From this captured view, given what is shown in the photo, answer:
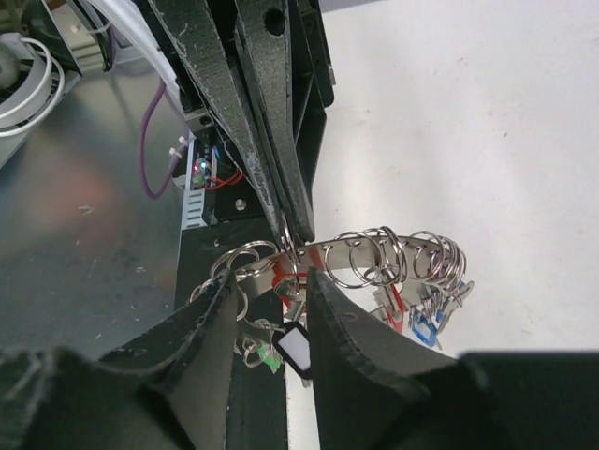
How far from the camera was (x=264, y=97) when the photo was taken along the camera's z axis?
5.90 inches

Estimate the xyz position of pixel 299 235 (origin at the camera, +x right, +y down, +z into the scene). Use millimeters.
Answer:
(0, 4, 159)

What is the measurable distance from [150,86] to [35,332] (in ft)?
1.325

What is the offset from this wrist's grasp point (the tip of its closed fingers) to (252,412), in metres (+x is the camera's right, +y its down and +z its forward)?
(-0.036, 0.163, 0.239)

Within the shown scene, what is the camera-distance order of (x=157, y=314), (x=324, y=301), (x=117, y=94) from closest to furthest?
(x=324, y=301), (x=157, y=314), (x=117, y=94)

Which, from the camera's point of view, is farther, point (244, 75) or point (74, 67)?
point (74, 67)

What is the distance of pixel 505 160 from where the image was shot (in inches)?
18.32

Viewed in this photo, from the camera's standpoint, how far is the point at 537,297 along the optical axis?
1.284 feet

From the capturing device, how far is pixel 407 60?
56.3 cm

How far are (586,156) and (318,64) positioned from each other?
397 mm

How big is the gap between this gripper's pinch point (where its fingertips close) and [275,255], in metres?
0.013

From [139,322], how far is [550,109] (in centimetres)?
53.8

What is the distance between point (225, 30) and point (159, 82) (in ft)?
1.825

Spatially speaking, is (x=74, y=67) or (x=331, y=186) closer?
(x=331, y=186)

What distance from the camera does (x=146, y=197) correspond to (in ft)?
1.765

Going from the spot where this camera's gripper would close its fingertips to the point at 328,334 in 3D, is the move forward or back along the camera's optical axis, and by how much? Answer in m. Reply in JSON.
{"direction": "back", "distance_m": 0.062}

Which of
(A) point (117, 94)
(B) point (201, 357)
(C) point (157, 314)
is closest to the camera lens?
(B) point (201, 357)

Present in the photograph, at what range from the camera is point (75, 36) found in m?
0.667

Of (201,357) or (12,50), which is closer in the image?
(201,357)

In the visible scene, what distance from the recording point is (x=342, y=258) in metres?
0.161

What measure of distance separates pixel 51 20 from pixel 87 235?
0.391 meters

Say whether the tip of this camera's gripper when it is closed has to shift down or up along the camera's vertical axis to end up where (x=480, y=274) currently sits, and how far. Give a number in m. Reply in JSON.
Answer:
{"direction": "down", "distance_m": 0.030}

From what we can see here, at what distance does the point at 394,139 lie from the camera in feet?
1.662

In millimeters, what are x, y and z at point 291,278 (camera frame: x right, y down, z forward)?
(-4, 22, 166)

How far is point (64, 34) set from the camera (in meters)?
0.660

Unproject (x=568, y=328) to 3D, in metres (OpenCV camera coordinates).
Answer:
(0.241, 0.093, 0.374)

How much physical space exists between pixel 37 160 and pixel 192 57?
59.9 centimetres
